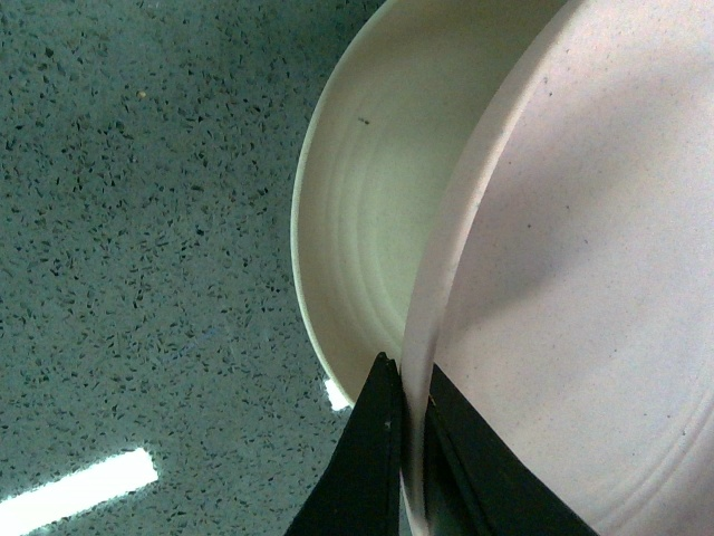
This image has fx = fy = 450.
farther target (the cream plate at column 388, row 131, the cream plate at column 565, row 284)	The cream plate at column 388, row 131
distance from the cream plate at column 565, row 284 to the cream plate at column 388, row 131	0.088 metres
